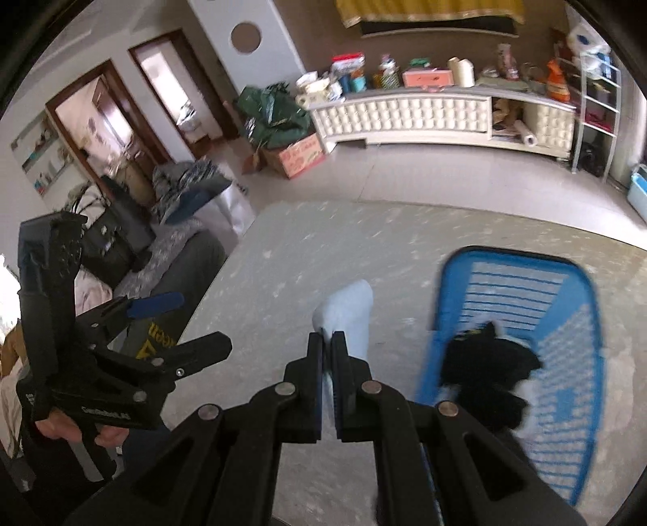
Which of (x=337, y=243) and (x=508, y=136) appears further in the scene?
(x=508, y=136)

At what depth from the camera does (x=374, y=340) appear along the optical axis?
309 mm

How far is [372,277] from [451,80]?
4.243ft

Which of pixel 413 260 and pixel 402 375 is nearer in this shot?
pixel 402 375

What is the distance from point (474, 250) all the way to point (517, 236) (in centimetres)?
22.3

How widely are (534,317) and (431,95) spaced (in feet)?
4.377

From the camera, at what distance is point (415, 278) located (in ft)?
1.125

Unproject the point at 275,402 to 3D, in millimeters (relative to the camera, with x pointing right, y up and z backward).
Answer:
(-16, -39, -69)

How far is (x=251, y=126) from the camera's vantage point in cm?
146.7

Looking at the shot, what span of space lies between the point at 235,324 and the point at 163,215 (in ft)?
3.883

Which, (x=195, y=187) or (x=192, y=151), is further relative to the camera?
(x=192, y=151)

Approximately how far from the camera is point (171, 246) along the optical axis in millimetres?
693

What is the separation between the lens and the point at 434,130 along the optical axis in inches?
46.17

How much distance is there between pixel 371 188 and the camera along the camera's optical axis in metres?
1.208

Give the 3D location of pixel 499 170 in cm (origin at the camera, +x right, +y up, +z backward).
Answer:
(94.1, 57.1, -100.7)

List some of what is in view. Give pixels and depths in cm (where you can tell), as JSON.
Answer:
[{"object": "blue basket", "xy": [586, 291]}, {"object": "table", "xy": [282, 251], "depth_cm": 47.2}, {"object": "pale blue cloth", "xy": [347, 316]}]

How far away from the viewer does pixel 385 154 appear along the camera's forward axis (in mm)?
1377

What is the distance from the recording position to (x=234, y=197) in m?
0.922
